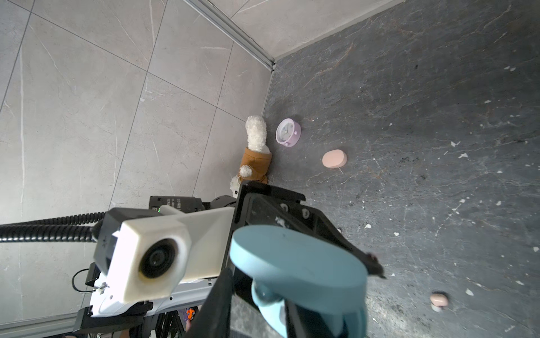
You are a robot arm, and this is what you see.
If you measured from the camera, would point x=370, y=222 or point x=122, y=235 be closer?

Should be point x=122, y=235.

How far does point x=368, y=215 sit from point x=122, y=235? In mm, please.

I get 453 mm.

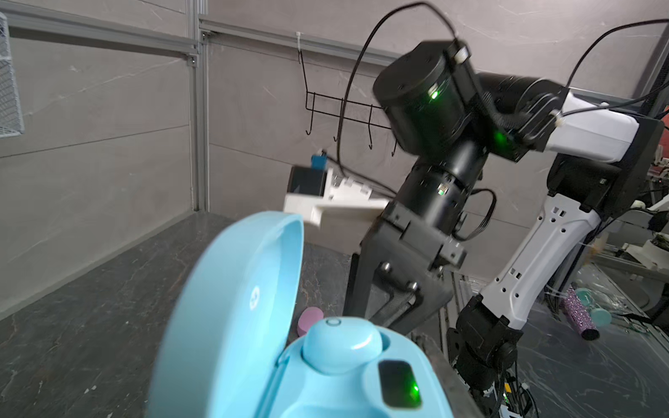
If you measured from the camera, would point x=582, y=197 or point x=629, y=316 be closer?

Should be point x=582, y=197.

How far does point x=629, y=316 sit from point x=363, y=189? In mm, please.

I get 951 mm.

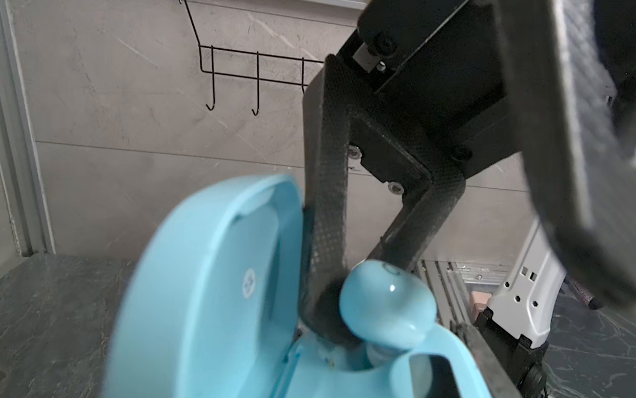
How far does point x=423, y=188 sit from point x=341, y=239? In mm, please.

I get 45 mm.

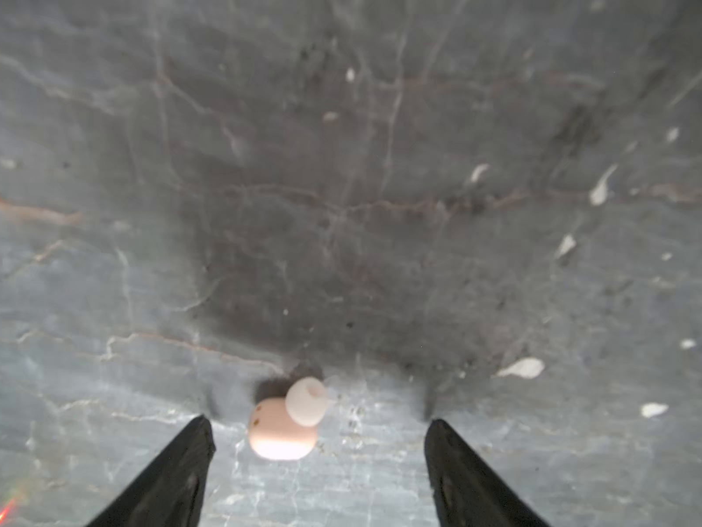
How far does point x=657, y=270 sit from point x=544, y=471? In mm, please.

I get 84 mm.

